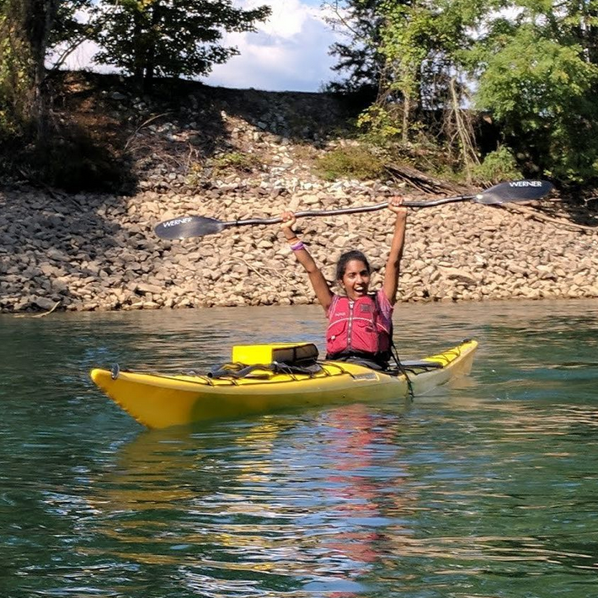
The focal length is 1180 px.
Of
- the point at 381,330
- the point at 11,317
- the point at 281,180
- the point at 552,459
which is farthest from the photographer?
the point at 281,180

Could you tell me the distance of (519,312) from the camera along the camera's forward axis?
15297mm

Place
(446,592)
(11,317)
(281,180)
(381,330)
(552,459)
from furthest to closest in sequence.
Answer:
(281,180) > (11,317) > (381,330) > (552,459) > (446,592)

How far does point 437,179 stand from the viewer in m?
22.1

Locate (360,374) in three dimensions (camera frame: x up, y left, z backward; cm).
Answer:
(-50, -41, -786)

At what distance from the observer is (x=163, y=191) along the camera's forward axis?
810 inches

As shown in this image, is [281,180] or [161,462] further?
[281,180]

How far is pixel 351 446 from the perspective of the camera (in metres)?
6.48

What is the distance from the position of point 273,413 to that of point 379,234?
38.9ft

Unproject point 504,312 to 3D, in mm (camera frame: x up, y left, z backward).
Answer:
(-169, -2667, -15312)

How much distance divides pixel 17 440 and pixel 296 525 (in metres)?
2.60

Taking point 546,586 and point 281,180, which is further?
point 281,180

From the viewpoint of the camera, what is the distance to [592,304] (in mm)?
16438

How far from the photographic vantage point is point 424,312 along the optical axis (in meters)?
15.4

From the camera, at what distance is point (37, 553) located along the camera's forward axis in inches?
174

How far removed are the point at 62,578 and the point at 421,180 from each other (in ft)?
60.7

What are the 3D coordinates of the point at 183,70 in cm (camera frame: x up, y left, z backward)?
(460, 233, -2380)

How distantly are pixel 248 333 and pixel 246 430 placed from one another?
576 cm

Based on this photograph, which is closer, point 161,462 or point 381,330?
point 161,462

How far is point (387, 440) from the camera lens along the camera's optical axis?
668cm

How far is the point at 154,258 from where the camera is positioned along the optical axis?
17.5 m

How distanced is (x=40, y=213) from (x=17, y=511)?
1398 centimetres

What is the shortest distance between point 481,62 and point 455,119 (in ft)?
7.55
